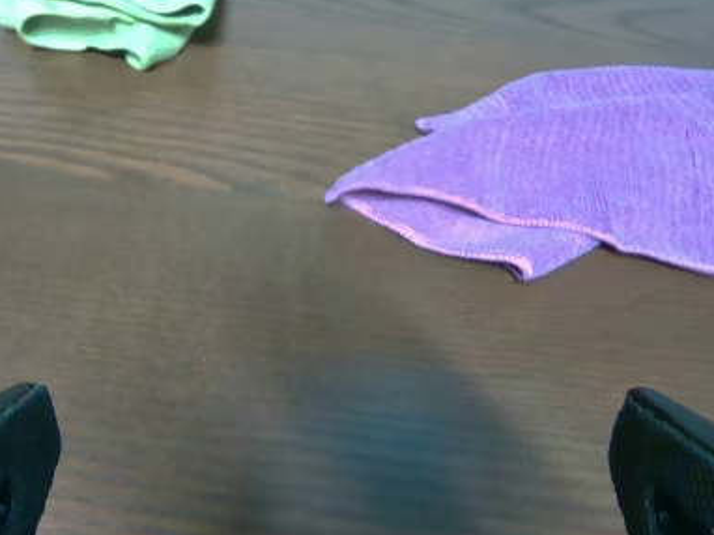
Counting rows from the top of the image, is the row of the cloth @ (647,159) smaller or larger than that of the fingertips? The row number is smaller for the cloth @ (647,159).
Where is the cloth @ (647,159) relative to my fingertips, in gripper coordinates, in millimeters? The fingertips will meet the cloth @ (647,159) after a gripper-frame move of 197 mm right, 67 mm down and 279 mm forward.
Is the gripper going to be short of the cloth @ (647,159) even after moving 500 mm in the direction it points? no
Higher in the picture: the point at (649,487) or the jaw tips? In the picture, the jaw tips appear higher than the point at (649,487).
